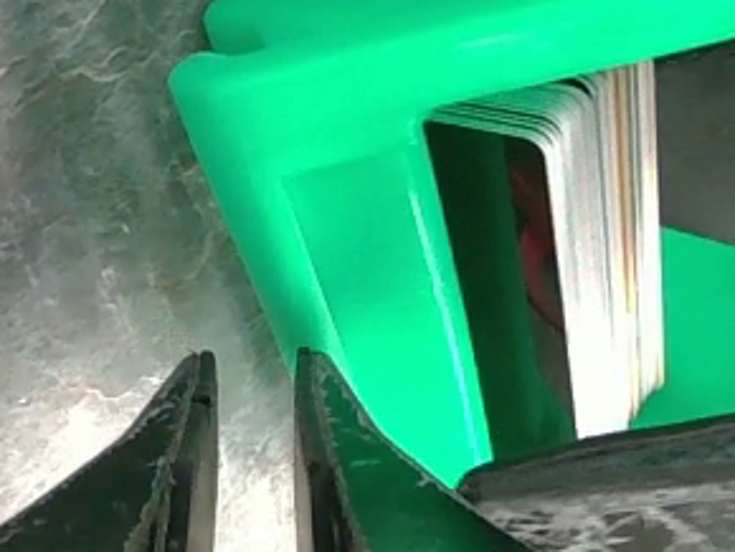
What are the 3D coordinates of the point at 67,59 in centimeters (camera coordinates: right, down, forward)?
(-4.2, -3.1, 13.5)

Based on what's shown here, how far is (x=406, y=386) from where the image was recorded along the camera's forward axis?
0.157 metres

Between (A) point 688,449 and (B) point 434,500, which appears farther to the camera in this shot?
(A) point 688,449

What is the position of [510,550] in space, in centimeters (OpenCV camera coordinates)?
(1.1, 2.2, 8.0)

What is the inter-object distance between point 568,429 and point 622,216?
37 mm

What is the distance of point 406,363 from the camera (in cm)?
15.4

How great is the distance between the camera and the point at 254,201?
13.1cm

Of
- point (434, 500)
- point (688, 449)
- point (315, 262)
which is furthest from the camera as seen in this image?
point (315, 262)

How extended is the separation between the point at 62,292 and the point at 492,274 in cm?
6.5

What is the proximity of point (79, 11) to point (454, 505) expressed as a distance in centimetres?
8.7

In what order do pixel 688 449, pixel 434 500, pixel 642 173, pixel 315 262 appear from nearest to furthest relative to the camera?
pixel 434 500, pixel 688 449, pixel 315 262, pixel 642 173

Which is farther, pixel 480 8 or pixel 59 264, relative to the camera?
pixel 59 264

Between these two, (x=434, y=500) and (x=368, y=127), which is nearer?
(x=434, y=500)

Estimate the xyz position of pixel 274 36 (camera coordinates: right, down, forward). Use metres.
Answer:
(-0.013, -0.034, 0.140)

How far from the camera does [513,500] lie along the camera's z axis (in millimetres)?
117

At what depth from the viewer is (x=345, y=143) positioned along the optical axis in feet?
0.411

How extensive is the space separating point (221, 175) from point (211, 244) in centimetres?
4.2

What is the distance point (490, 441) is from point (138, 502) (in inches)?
3.70

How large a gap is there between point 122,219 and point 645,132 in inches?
3.24

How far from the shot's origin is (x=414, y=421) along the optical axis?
163mm

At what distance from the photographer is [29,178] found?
13.6 centimetres

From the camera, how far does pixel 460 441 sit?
0.166 m

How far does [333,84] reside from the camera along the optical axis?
120 mm
